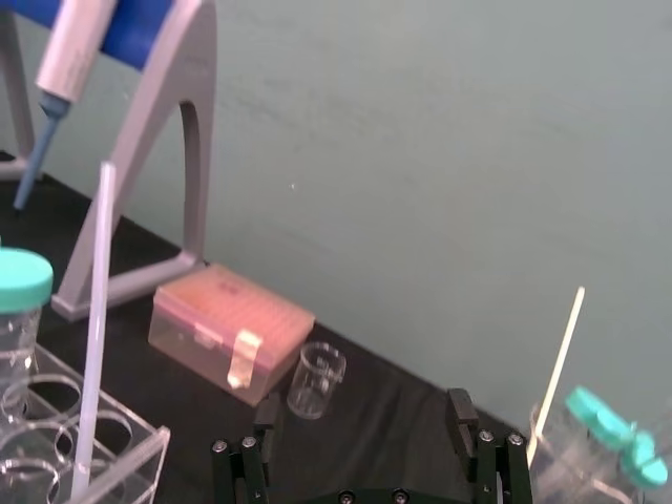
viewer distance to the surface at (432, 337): 73.5 centimeters
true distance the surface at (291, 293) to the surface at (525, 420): 47.9 centimeters
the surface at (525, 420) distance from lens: 71.4 centimeters
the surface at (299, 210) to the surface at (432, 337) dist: 33.0 centimeters
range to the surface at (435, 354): 74.1 centimeters
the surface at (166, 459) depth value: 26.7 centimeters
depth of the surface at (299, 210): 75.9 centimeters
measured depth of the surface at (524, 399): 70.6 centimeters
